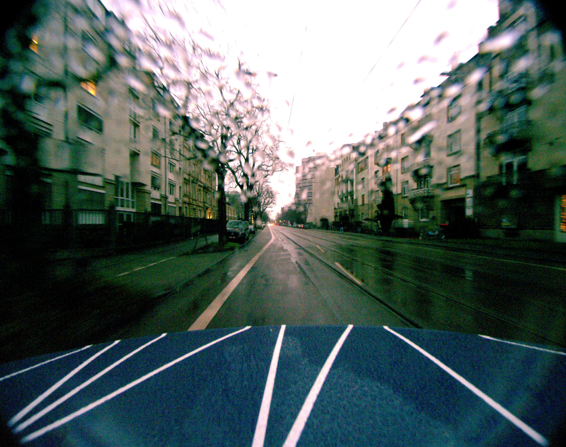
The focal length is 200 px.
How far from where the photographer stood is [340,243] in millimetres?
15443

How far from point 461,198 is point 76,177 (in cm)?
2681

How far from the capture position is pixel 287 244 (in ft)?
51.8

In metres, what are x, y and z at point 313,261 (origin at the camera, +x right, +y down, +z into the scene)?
(1.25, 1.51, 8.45)

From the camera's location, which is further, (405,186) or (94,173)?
(405,186)

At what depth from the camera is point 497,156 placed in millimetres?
16541

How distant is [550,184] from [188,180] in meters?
37.9

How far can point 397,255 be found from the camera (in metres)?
10.00

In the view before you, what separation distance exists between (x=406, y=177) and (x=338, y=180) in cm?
2906

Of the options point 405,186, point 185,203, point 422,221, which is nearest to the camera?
point 422,221

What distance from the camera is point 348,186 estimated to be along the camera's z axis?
1847 inches

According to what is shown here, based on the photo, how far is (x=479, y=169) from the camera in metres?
18.1

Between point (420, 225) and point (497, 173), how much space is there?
30.0ft

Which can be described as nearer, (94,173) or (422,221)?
(94,173)

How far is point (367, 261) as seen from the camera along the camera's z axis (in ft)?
27.4

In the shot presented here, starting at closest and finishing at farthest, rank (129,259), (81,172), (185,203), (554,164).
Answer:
(81,172), (129,259), (554,164), (185,203)

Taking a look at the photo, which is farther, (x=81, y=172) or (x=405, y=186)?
(x=405, y=186)

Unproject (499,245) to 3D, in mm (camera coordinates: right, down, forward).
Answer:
(13150, 1202, 12146)

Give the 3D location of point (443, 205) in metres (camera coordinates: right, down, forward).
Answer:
(17.48, -2.21, 21.77)

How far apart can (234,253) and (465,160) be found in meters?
23.5

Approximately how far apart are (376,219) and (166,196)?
28824mm

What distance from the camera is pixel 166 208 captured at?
24.9 meters

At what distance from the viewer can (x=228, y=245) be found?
41.1ft
